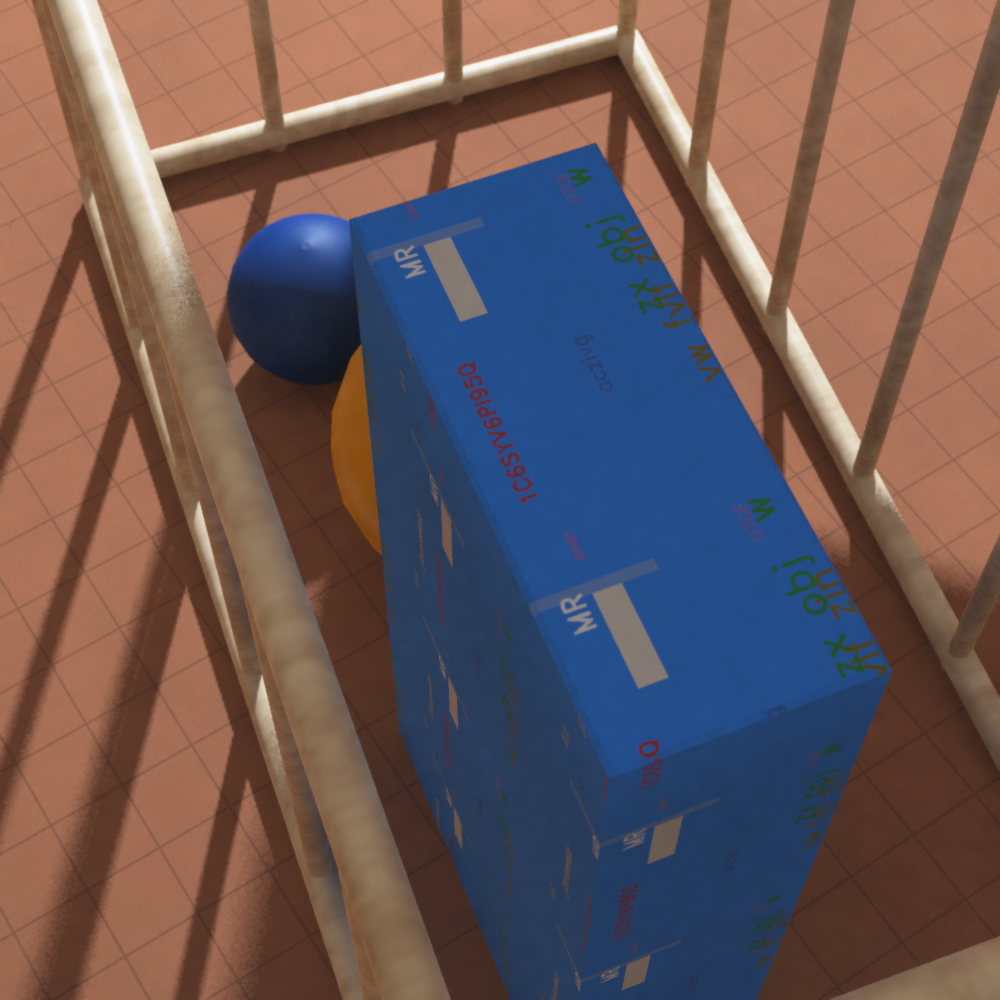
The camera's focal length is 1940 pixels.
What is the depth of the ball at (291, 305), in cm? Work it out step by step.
Physical span ≈ 3.7 cm
Opposite edges: (283, 218), (299, 383)
Span in pixels = sqrt((299 - 283)^2 + (383 - 218)^2) = 166 px
Distance = focal length * physical span / span in pixels = 1940 * 3.7 / 166 = 43.2 cm
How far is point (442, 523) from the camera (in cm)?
27.7
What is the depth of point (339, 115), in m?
0.496
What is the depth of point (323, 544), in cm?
44.1
